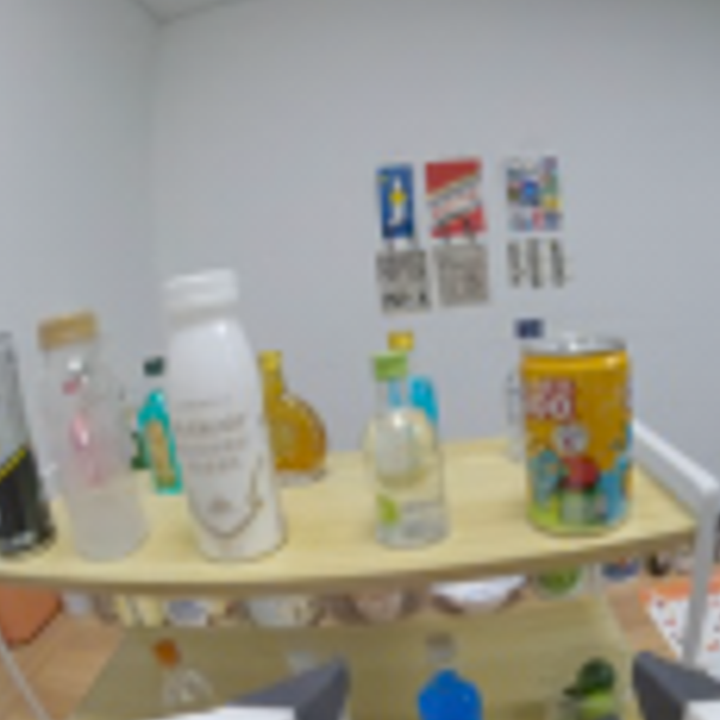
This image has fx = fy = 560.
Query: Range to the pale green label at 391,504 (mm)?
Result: 261 mm
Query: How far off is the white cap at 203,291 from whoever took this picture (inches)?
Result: 10.3 in
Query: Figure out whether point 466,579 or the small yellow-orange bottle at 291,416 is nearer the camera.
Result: point 466,579
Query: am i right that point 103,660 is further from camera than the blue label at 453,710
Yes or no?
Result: yes
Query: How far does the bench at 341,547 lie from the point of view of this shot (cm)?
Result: 27.7 cm
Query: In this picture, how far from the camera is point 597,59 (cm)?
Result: 183.0 cm
